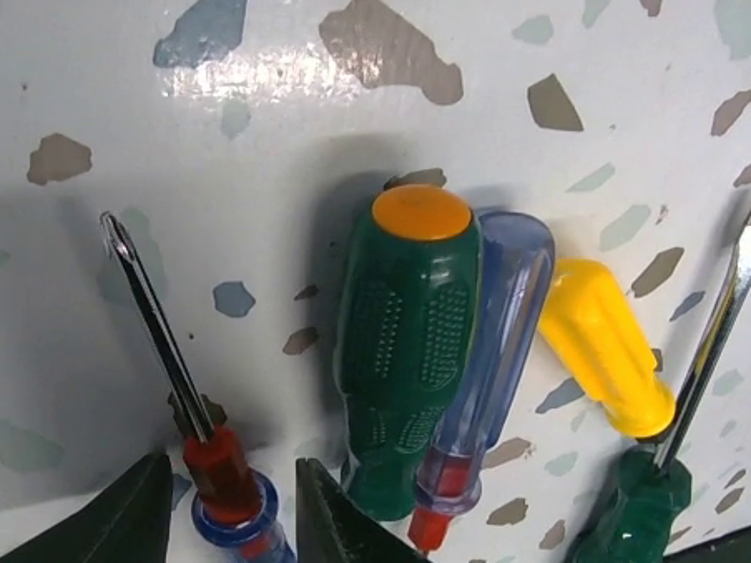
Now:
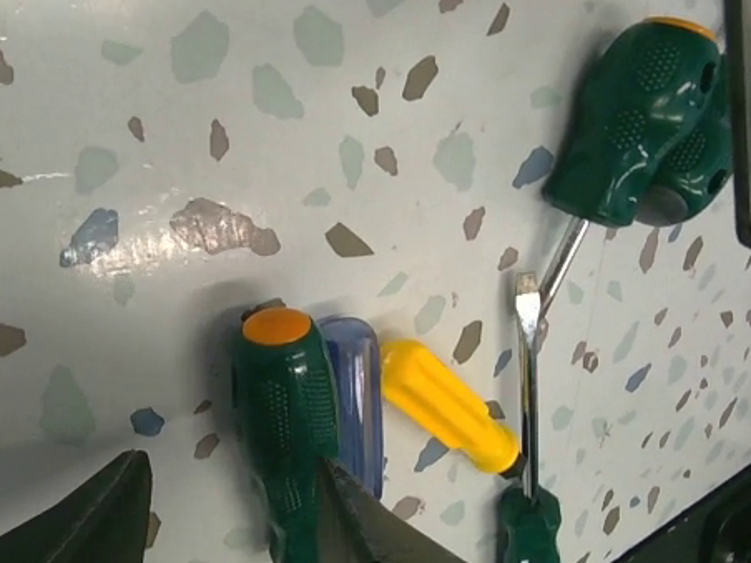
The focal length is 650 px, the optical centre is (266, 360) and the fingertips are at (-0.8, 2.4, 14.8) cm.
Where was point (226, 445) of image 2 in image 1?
[324, 345]
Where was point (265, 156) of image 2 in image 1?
out of view
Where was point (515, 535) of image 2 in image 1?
[626, 505]
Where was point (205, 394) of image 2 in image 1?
[314, 277]
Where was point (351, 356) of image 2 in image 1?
[517, 268]
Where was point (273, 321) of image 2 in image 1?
[418, 205]
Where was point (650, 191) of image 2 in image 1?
out of view
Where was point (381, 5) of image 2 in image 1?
out of view
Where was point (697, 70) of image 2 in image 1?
out of view
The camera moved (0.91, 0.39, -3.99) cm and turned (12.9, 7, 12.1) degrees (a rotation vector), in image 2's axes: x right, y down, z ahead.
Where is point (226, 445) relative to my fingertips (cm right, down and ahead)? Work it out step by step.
Match in image 1: (324, 345)
Lens distortion: small
Corrected for the turn = (324, 345) rotated by (-12.9, -7, -12.1) degrees = (256, 488)
Parallax in y = 488 - 445 = 43 px
Pixels from centre = 488 - 360 = 128 px
Depth = (focal length · move down - pixels from centre · move ahead) / parallax = (650 · 0.39 - 128 · (-3.99)) / 43 = (253.5 - (-510.72)) / 43 = 764.22 / 43 = 17.8 cm
Right of the camera = (x - centre x) · depth / focal length = (226 - 266) · 17.8 / 650 = -1.1 cm
Down from the camera = (y - centre y) · depth / focal length = (445 - 360) · 17.8 / 650 = 2.3 cm
From the fingertips = (right, down, depth) - fingertips = (-1.1, 2.3, 17.8) - (-0.8, 2.4, 14.8) = (-0.3, -0.1, 3.0) cm
If I closed now, would that point be between the fingertips? no
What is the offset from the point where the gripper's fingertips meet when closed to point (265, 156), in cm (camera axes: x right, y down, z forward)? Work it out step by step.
Match in image 1: out of view, so can't triangulate
Depth by eye ≈ 15.7 cm
Right of the camera = (x - centre x) · depth / focal length = (265 - 266) · 15.7 / 650 = 0.0 cm
Down from the camera = (y - centre y) · depth / focal length = (156 - 360) · 15.7 / 650 = -4.9 cm
From the fingertips = (right, down, depth) - fingertips = (0.0, -4.9, 15.7) - (-0.8, 2.4, 14.8) = (0.8, -7.3, 0.9) cm
If I closed now, would that point be between the fingertips? no
